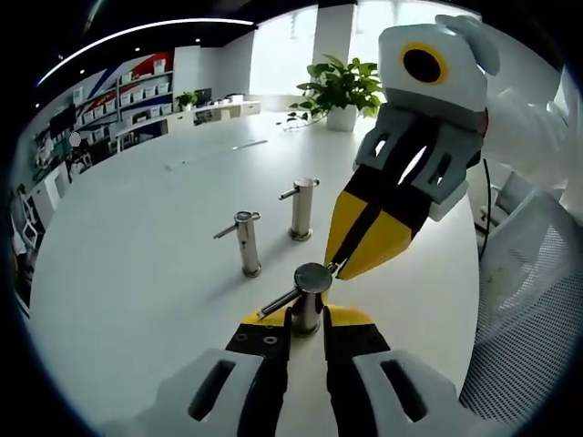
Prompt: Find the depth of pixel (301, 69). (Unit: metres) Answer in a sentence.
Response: The camera sees pixel (301, 69) at a depth of 2.488 m.

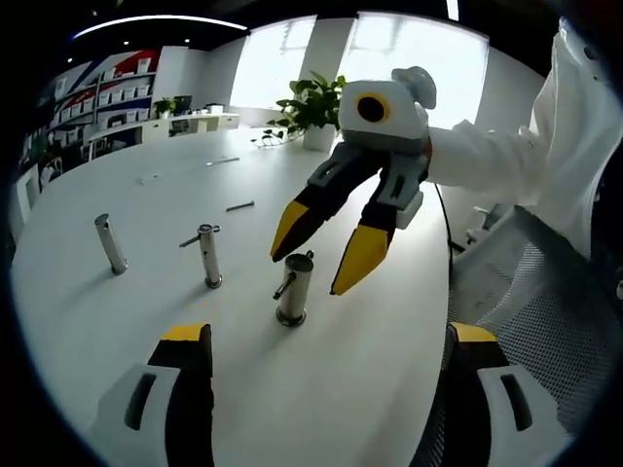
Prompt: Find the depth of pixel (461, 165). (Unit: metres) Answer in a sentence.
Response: The camera sees pixel (461, 165) at a depth of 0.187 m.

